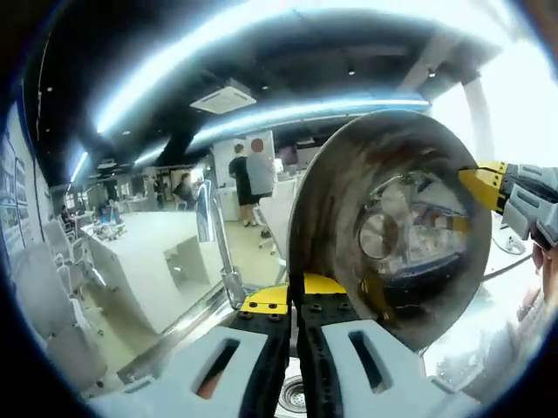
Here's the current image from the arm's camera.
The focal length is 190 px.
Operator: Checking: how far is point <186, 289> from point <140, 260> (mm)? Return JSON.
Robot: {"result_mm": 507}
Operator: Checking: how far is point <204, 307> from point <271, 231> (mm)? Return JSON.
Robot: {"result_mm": 706}
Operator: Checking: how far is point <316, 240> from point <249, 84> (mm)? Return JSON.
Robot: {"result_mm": 3521}
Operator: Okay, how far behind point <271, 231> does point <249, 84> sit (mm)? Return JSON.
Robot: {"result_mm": 1800}
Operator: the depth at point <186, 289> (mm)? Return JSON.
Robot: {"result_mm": 1308}
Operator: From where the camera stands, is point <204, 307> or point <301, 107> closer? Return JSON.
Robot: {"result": "point <204, 307>"}
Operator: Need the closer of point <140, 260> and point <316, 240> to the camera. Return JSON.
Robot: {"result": "point <316, 240>"}
